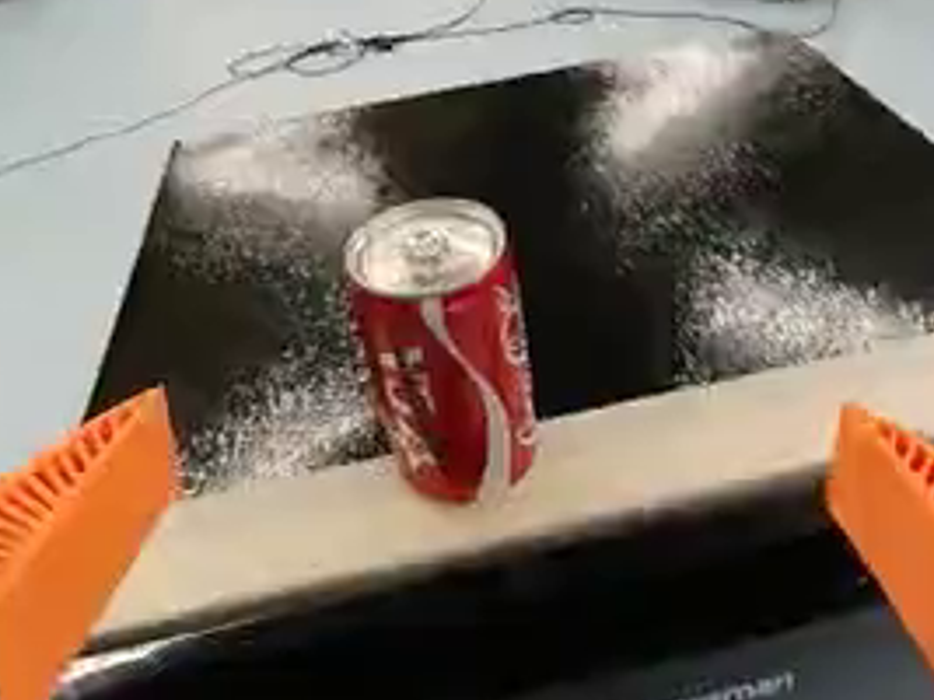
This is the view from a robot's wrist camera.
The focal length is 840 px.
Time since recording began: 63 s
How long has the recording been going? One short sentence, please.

The recording has been going for 63 seconds.

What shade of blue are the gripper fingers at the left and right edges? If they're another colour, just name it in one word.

Orange

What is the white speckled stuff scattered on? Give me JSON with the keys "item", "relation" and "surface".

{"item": "white speckles", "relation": "on", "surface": "black sheet"}

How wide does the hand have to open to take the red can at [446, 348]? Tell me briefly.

Something like 5.3 centimetres.

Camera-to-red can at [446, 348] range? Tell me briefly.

Somewhere near 27.1 centimetres.

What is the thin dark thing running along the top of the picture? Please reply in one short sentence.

It is a black cable, partly tangled in loops.

